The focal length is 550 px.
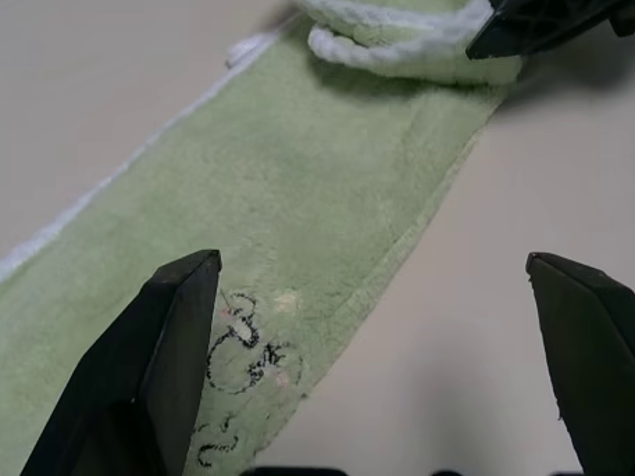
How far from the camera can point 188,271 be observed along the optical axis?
105 mm

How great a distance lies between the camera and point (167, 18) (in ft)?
1.047

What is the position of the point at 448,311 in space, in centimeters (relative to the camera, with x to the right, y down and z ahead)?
(4.5, 2.6, 19.1)

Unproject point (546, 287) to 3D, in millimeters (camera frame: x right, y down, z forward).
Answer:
(47, 10, 112)

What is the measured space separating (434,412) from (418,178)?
0.094 m

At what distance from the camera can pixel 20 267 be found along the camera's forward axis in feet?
0.658

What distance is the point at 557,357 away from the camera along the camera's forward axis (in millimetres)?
107

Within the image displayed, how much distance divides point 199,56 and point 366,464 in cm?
22.4

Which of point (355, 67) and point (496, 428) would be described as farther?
point (355, 67)

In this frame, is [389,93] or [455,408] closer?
[455,408]

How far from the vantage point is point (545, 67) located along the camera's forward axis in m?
0.276

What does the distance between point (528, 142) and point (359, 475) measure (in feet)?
0.529

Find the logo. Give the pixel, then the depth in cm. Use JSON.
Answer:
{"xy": [242, 364], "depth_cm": 17.2}

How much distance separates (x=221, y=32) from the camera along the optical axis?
0.306 metres

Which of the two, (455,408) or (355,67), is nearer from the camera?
(455,408)

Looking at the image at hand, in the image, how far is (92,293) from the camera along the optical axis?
18.6cm

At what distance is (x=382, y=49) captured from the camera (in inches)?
9.52
